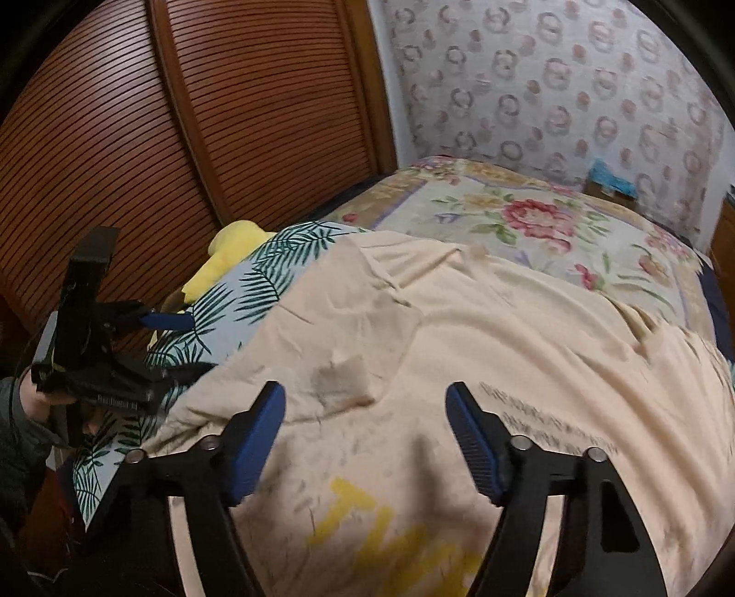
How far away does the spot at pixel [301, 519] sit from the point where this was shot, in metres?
Maybe 0.133 metres.
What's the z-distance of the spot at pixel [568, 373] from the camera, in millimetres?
I'd estimate 162 millimetres.
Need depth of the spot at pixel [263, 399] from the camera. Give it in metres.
0.099 metres, roughly.
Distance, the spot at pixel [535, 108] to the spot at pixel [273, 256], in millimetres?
Around 1699 millimetres.
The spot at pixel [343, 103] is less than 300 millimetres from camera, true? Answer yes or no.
no
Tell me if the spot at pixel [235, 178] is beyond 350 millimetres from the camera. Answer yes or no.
yes
